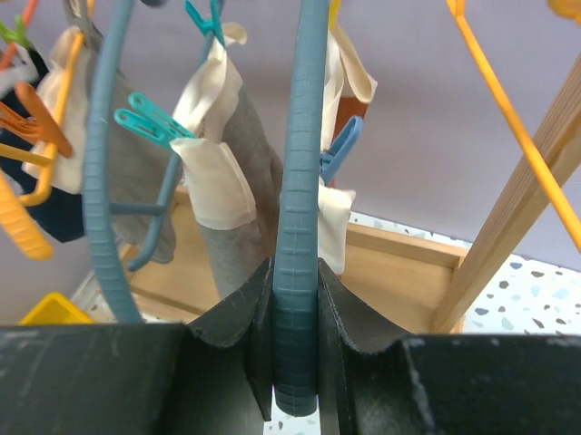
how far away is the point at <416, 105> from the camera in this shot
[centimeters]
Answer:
44.0 centimeters
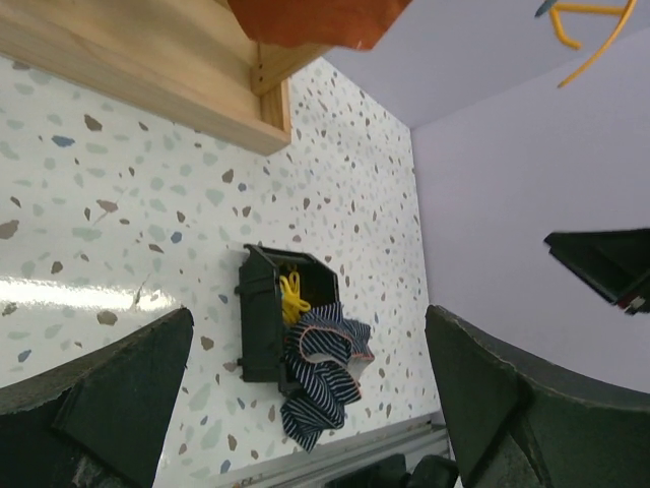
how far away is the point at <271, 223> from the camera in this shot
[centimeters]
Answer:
58.8 centimeters
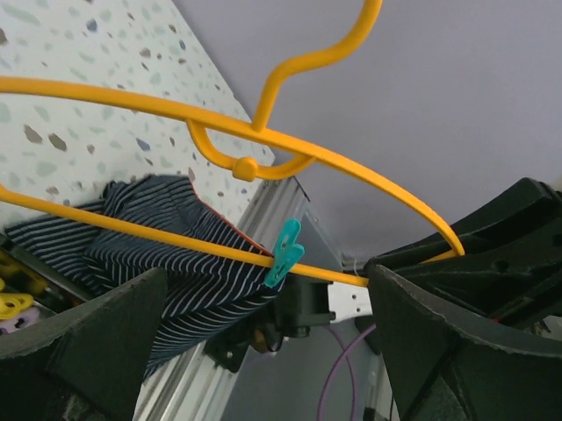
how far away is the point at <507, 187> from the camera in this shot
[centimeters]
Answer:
58.8 centimeters
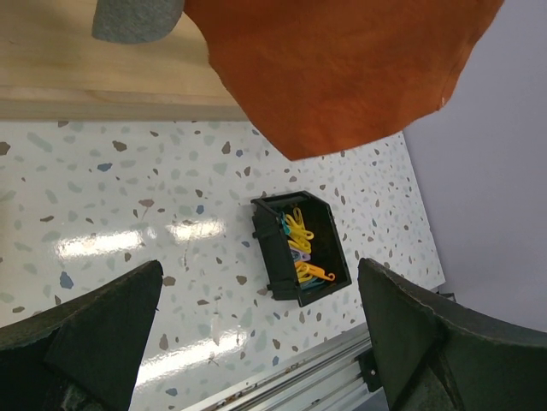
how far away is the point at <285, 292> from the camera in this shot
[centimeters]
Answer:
52.2 centimeters
